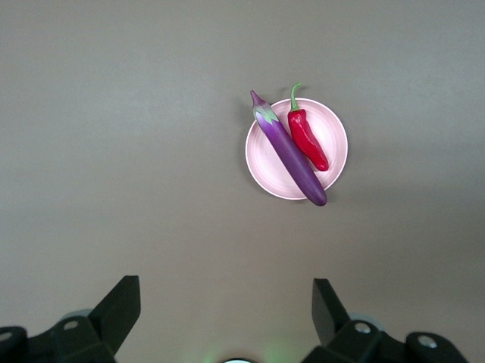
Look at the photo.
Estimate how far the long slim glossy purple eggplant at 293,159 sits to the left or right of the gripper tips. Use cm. Maybe 10.1 centimetres right.
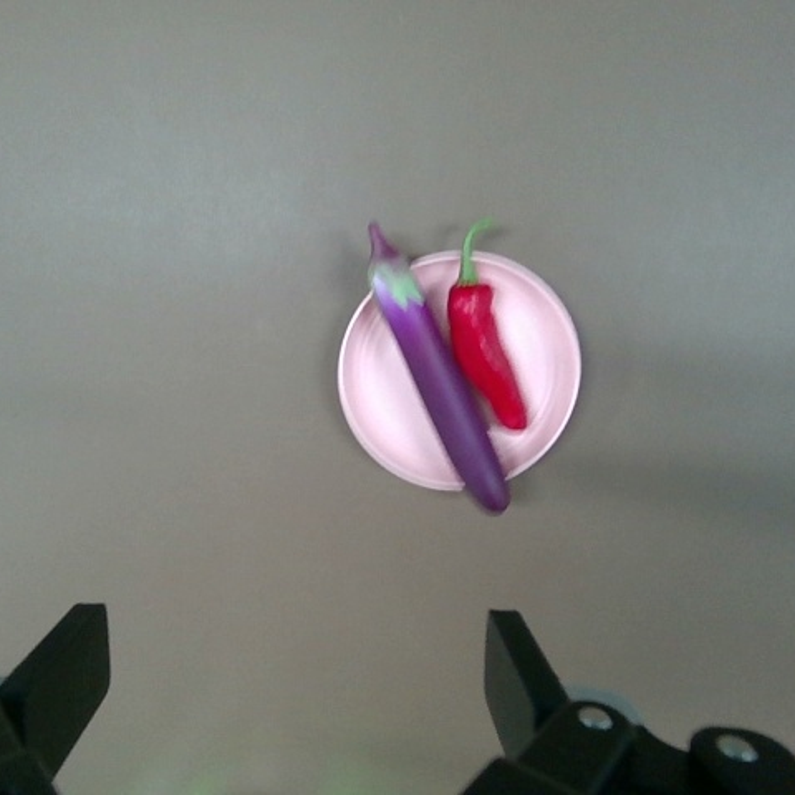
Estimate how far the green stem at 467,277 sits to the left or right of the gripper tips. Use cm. Maybe 11.3 centimetres right.
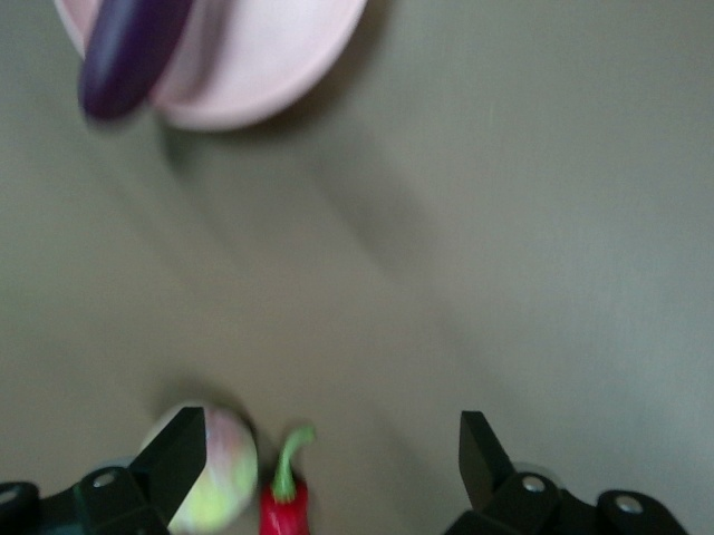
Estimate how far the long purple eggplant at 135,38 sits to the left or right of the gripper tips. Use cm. Maybe 10.7 centimetres left.
